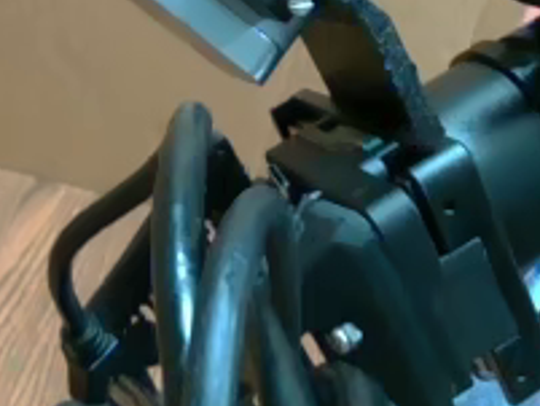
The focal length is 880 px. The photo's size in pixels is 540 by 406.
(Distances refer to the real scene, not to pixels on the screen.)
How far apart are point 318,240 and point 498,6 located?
0.799 meters

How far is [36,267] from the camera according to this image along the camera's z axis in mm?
844

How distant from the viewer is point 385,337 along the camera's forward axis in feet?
0.558

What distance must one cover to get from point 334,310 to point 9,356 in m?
0.614

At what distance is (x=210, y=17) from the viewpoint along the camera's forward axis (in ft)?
0.618

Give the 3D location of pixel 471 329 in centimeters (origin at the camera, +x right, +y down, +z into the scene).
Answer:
(4.2, 2.6, 18.1)

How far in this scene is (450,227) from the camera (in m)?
0.177

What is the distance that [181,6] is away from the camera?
18.6 centimetres

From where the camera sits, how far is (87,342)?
9.79 inches

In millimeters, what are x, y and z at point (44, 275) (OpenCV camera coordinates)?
(-216, 70, 838)

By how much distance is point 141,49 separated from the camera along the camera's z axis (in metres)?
0.917

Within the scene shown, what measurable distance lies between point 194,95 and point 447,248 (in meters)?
0.786

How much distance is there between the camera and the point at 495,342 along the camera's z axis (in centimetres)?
18.5

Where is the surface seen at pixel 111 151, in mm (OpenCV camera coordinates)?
(-174, -55, 972)

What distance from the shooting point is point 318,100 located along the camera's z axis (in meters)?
0.240
